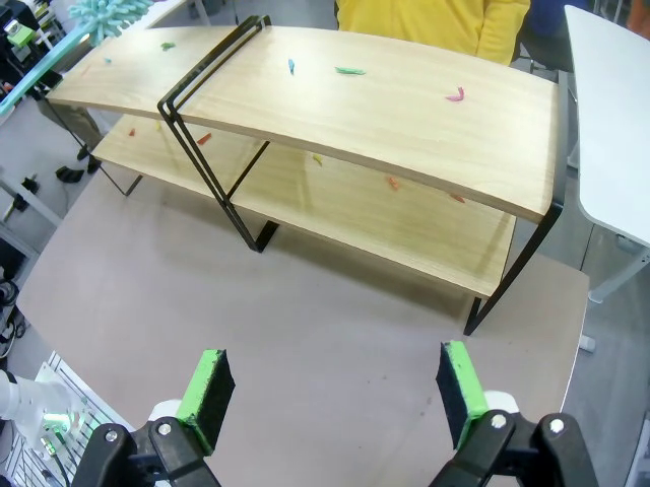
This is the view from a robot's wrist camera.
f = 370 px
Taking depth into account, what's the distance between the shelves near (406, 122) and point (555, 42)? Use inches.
78.2 inches
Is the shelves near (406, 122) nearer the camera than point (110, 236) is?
yes
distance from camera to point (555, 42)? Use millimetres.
1511 millimetres
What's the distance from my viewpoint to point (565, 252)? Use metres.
1.394 metres
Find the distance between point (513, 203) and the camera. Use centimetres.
26.9 centimetres
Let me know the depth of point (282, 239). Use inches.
26.9 inches
